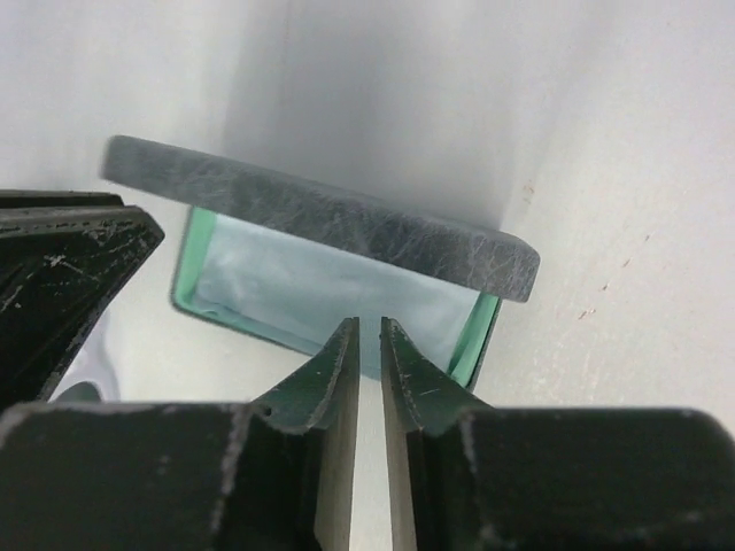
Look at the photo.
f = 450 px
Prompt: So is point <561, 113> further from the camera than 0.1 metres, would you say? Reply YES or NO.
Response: YES

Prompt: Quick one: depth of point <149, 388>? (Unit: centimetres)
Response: about 25.8 centimetres

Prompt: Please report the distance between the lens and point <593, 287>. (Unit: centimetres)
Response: about 21.6 centimetres

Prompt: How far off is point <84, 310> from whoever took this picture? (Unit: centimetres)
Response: about 12.9 centimetres

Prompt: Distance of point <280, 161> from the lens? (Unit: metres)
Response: about 0.238 metres

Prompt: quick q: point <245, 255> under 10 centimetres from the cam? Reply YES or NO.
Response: NO

